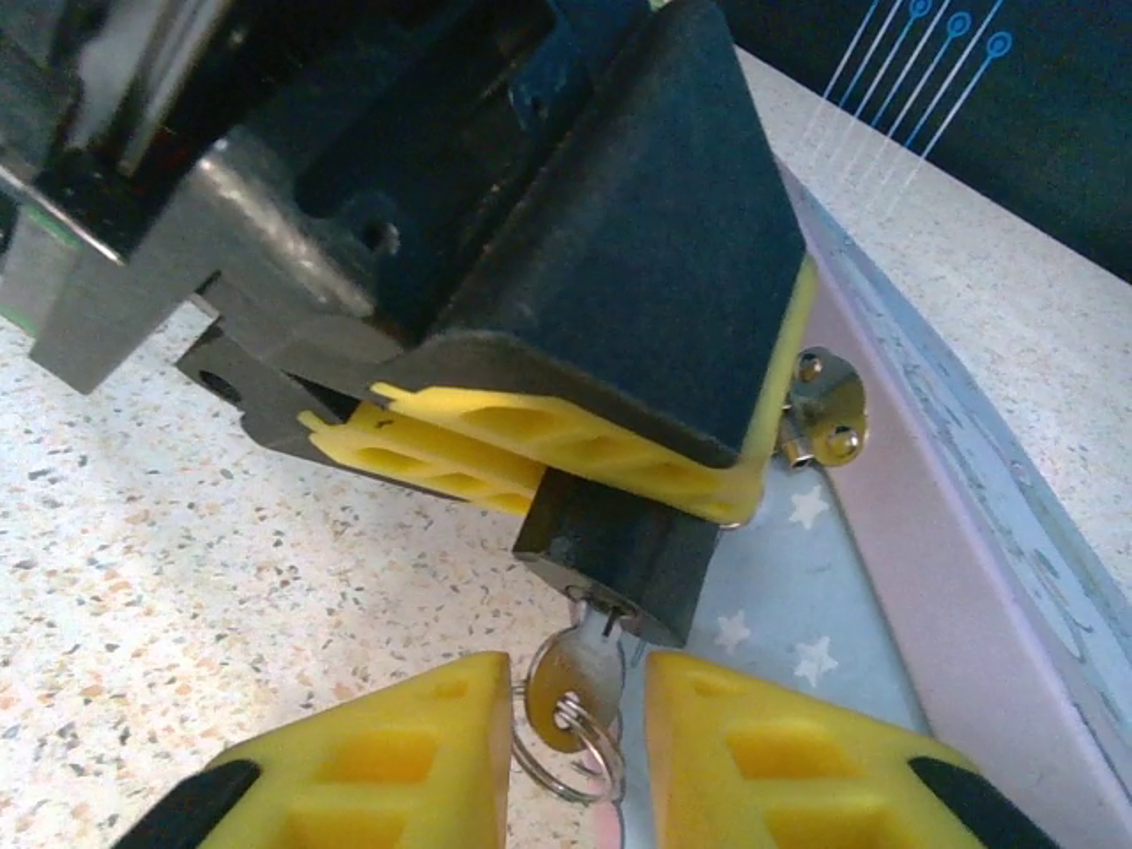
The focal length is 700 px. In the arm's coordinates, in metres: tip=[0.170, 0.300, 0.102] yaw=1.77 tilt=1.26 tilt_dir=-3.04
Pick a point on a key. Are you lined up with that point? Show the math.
Key: at (572, 671)
Where the gripper would land if lowered vertically: (573, 698)
Gap right in the picture ≈ 0.000 m
Gap up in the picture ≈ 0.004 m
Picture right, in the arm's axes = (cos(yaw), sin(yaw)) = (cos(1.77), sin(1.77)) = (-0.198, 0.980)
Picture up, in the arm's axes = (-sin(yaw), cos(yaw)) = (-0.980, -0.198)
Move = gap right · picture right + gap up · picture up = 0.000 · (-0.198, 0.980) + 0.004 · (-0.980, -0.198) = (-0.004, -0.001) m
New position = tip + move = (0.170, 0.300) + (-0.004, -0.001) = (0.166, 0.299) m
Distance to move = √((-0.004)² + (-0.001)²) = 0.004 m
Lined up (within 0.02 m)? 0.004 < 0.02, so yes
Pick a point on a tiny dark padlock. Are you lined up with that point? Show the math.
Tiny dark padlock: at (623, 545)
Where the gripper would land if lowered vertically: (573, 698)
Gap right in the picture ≈ 0.003 m
Gap up in the picture ≈ 0.016 m
Picture right, in the arm's axes = (cos(yaw), sin(yaw)) = (cos(1.77), sin(1.77)) = (-0.198, 0.980)
Picture up, in the arm's axes = (-sin(yaw), cos(yaw)) = (-0.980, -0.198)
Move = gap right · picture right + gap up · picture up = 0.003 · (-0.198, 0.980) + 0.016 · (-0.980, -0.198) = (-0.016, 0.000) m
New position = tip + move = (0.170, 0.300) + (-0.016, 0.000) = (0.154, 0.300) m
Distance to move = √((-0.016)² + 0.000²) = 0.016 m
Lined up (within 0.02 m)? 0.016 < 0.02, so yes
